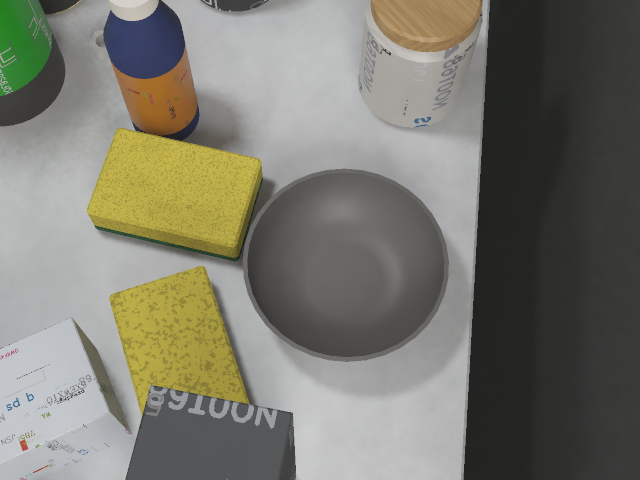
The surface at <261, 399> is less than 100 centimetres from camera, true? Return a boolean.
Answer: true
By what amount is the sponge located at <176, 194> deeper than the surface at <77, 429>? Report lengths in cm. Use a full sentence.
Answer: From the viewpoint, the sponge located at <176, 194> is farther than the surface at <77, 429> by approximately 10.3 centimetres.
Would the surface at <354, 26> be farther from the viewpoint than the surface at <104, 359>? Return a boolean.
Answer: true
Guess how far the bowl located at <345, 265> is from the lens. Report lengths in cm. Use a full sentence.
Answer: The estimated depth of the bowl located at <345, 265> from the camera is 63.4 centimetres.
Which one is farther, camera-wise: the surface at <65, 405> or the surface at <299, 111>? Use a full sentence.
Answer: Between the surface at <65, 405> and the surface at <299, 111>, the greater distance from the camera belongs to the surface at <299, 111>.
